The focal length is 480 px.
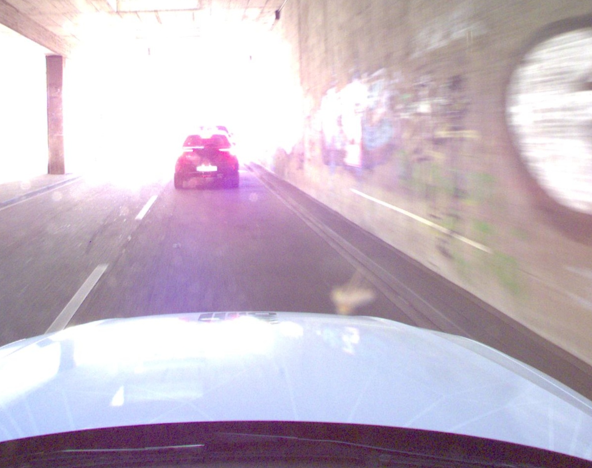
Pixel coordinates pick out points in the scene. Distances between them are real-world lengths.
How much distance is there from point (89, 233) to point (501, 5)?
6128mm

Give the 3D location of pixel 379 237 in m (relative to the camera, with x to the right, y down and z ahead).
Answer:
(1.05, 0.00, 6.69)

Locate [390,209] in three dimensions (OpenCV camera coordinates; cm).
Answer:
(113, -34, 617)

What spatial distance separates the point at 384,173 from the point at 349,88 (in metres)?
1.84

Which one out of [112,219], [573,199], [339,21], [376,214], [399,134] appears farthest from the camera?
[112,219]

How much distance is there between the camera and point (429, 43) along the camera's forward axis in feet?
15.5

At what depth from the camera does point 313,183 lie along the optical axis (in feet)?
33.6

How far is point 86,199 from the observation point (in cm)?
1040

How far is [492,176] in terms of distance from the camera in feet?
13.3

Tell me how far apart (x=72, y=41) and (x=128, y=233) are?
1163 centimetres

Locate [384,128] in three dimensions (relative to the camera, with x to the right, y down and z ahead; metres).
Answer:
(1.09, -1.33, 6.10)

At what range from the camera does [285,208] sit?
944 cm

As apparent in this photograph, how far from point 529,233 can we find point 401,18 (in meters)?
2.88

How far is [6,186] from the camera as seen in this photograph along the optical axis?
11982 millimetres

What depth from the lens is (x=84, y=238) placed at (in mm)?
6618

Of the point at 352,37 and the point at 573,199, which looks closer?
the point at 573,199

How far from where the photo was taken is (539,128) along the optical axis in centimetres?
342

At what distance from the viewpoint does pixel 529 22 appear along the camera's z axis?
335 cm

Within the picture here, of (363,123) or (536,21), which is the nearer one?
(536,21)

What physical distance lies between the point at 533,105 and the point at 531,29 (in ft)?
1.72

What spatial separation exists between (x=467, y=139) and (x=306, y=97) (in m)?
6.61

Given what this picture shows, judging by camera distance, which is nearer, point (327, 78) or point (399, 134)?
point (399, 134)

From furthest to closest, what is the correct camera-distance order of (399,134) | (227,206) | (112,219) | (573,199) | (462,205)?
(227,206) → (112,219) → (399,134) → (462,205) → (573,199)
